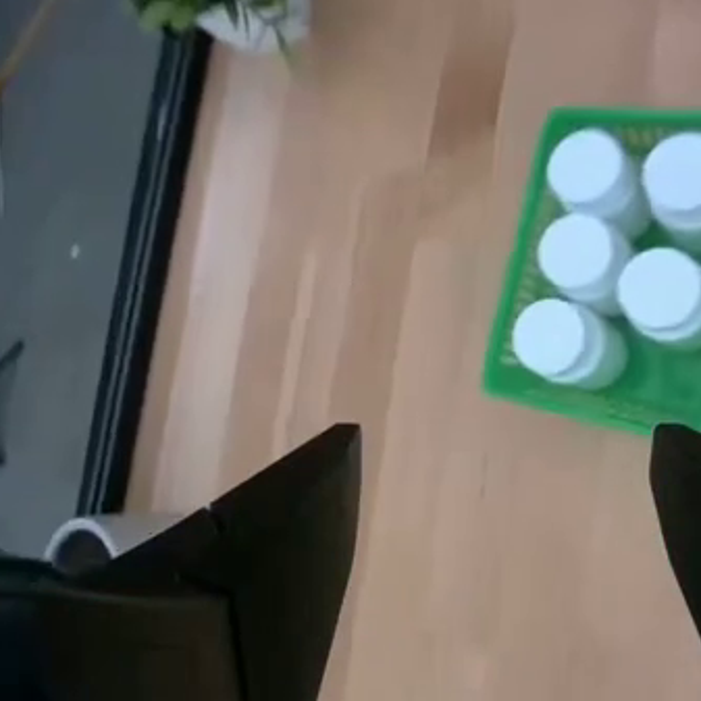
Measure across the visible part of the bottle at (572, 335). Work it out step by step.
Real size: about 3.7 cm
Opposite edges: (557, 383), (582, 308)
Size in pixels = sqrt((582 - 557)^2 + (383 - 308)^2) = 79 px
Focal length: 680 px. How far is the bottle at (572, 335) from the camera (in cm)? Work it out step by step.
Depth = focal length * real size / size in pixels = 680 * 3.7 / 79 = 31.8 cm
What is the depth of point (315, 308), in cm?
48.5
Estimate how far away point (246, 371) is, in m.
0.510
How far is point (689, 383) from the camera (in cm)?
34.3
